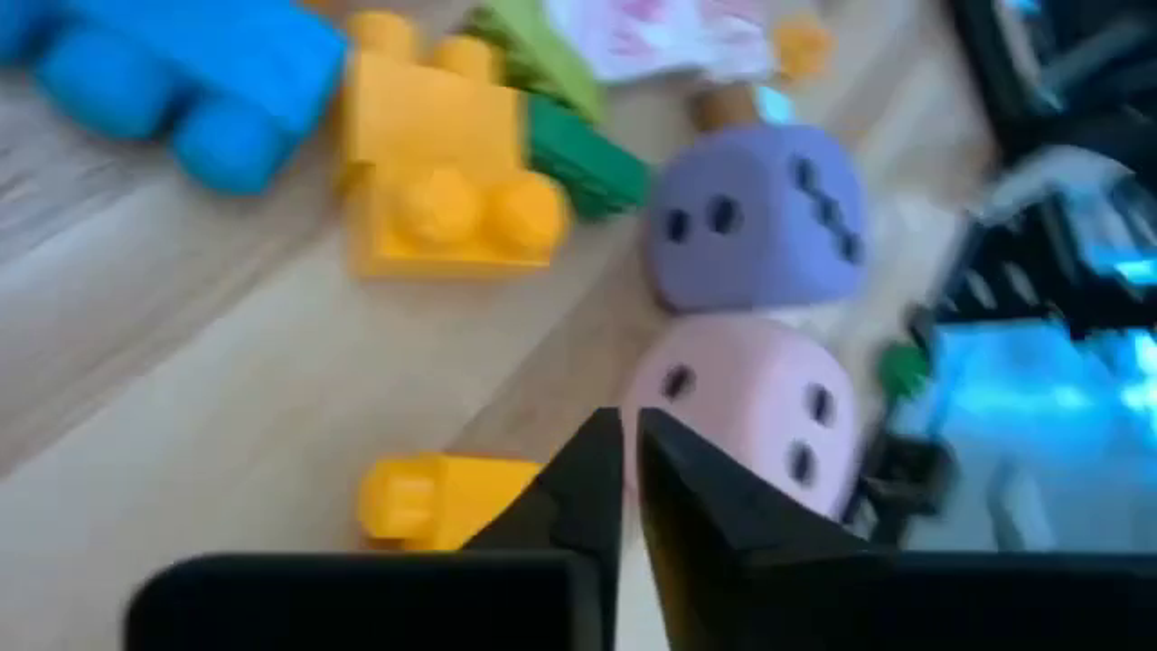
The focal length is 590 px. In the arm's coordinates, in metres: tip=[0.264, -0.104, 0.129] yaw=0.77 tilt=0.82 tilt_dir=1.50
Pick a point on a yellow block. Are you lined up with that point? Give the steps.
Yellow block: pixel (434, 501)
Spot straight below the gripper: (383, 430)
Gap right in the picture ≈ 0.007 m
Gap up in the picture ≈ -0.023 m
Picture right, in the arm's axes = (cos(yaw), sin(yaw)) = (cos(0.77), sin(0.77)) = (0.718, 0.696)
Picture up, in the arm's axes = (-sin(yaw), cos(yaw)) = (-0.696, 0.718)
Move = gap right · picture right + gap up · picture up = 0.007 · (0.718, 0.696) + (-0.023) · (-0.696, 0.718) = (0.021, -0.012) m
New position = tip + move = (0.264, -0.104) + (0.021, -0.012) = (0.285, -0.116) m
Distance to move = √(0.021² + (-0.012)²) = 0.024 m
Lined up (within 0.02 m)? 0.024 ≥ 0.02, so no
